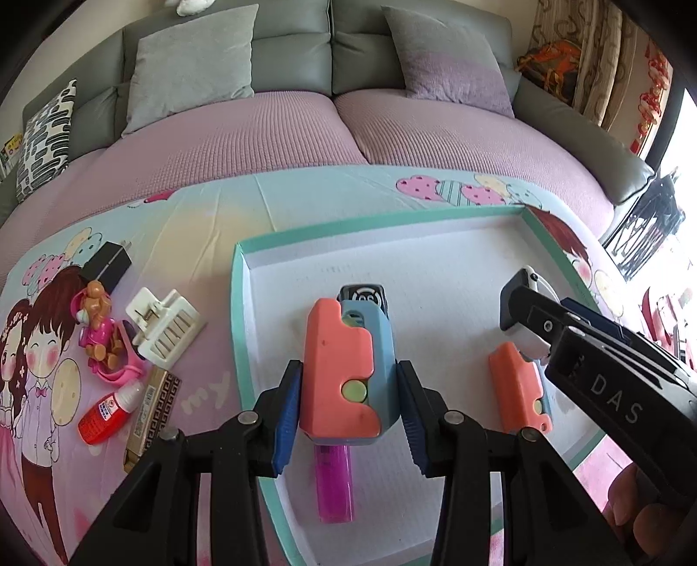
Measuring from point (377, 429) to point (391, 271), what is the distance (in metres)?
0.14

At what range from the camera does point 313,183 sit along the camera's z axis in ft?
0.91

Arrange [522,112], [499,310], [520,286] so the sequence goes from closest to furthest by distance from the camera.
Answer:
[520,286], [499,310], [522,112]

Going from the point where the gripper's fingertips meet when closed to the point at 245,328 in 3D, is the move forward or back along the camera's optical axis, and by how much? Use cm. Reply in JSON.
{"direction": "forward", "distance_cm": 2.9}

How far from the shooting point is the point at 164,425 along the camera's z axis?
13.6 cm

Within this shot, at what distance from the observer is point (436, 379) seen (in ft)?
0.54

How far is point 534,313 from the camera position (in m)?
0.11

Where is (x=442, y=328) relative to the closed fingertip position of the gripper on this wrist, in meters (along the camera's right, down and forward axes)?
(0.069, -0.014, 0.053)

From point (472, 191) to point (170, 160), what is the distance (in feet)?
1.54

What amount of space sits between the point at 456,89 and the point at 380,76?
23.4cm

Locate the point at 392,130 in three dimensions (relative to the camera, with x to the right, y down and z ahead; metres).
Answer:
(0.083, -0.310, 0.414)

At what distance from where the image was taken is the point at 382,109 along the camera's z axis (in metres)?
0.49

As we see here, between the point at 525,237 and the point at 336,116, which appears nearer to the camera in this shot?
the point at 525,237

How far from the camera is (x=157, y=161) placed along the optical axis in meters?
0.34

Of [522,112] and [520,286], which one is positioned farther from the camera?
[522,112]

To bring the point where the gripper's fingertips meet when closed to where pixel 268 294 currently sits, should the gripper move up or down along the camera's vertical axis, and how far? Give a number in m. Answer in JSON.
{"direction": "up", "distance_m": 0.039}

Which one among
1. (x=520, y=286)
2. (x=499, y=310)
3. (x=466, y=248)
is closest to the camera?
(x=520, y=286)

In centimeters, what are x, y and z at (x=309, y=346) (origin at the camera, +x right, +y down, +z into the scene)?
(-1.7, 2.1, 11.9)

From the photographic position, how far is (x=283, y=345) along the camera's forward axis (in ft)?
0.56

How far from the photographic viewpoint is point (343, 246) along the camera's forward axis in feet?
0.70

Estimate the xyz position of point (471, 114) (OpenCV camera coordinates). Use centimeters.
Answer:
(32.5, -48.6, 52.1)

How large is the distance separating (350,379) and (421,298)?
0.356 ft

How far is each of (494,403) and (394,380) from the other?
9.8cm

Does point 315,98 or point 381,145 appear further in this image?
point 315,98

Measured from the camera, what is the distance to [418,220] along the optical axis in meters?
0.22

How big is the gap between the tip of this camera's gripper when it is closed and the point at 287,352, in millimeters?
55

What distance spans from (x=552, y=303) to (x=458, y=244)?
0.459ft
